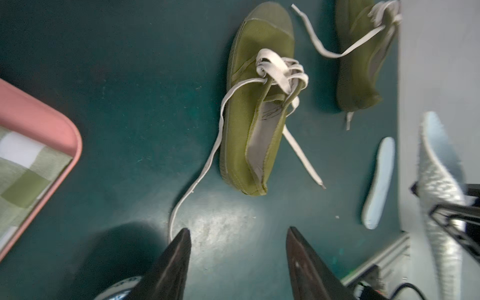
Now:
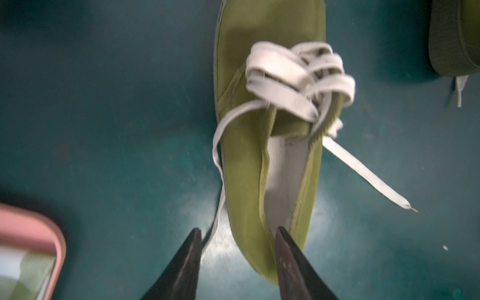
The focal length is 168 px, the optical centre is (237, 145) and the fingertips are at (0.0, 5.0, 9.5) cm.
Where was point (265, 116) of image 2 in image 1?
[262, 88]
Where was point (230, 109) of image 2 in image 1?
[241, 81]
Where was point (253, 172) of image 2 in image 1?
[246, 124]
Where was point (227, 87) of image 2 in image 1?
[239, 68]
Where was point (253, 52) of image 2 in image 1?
[262, 51]
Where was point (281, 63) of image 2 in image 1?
[278, 60]
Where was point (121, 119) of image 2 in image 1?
[155, 67]
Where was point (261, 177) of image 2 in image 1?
[250, 129]
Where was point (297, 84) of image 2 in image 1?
[283, 73]
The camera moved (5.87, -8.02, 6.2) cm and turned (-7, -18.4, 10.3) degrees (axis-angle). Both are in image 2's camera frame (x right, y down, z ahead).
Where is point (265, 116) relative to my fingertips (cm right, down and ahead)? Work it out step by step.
In image 1: (262, 88)
Lens distortion: small
With the camera's turn undone = (262, 88) rotated by (7, 18.4, -10.3) degrees = (310, 47)
Parallax in y = 47 - 116 = -69 px
Pixels from centre = 47 - 145 = -98 px
Depth = (focal length * move down - pixels from centre * move ahead) / parallax = (168 * (-8.02) - (-98) * 6.2) / (-69) = (-1347.36 - (-607.6)) / (-69) = -739.76 / (-69) = 10.7 cm
Right of the camera ~ 1.8 cm
Down from the camera ~ -1.7 cm
Offset = (right, down, depth) - fingertips = (1.8, -1.7, 10.7) - (0.0, 5.0, 9.5) = (1.8, -6.7, 1.2) cm
Between the fingers? no
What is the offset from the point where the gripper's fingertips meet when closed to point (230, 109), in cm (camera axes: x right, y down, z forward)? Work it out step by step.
In image 1: (241, 81)
Lens distortion: small
With the camera's turn undone = (241, 81) rotated by (7, 18.4, -10.3) degrees = (284, 47)
Parallax in y = 47 - 109 = -62 px
Pixels from centre = 47 - 145 = -98 px
Depth = (focal length * move down - pixels from centre * move ahead) / parallax = (168 * (-8.02) - (-98) * 6.2) / (-62) = (-1347.36 - (-607.6)) / (-62) = -739.76 / (-62) = 11.9 cm
Right of the camera ~ -0.5 cm
Down from the camera ~ -2.4 cm
Offset = (right, down, depth) - fingertips = (-0.5, -2.4, 11.9) - (0.0, 5.0, 9.5) = (-0.5, -7.4, 2.4) cm
Between the fingers? no
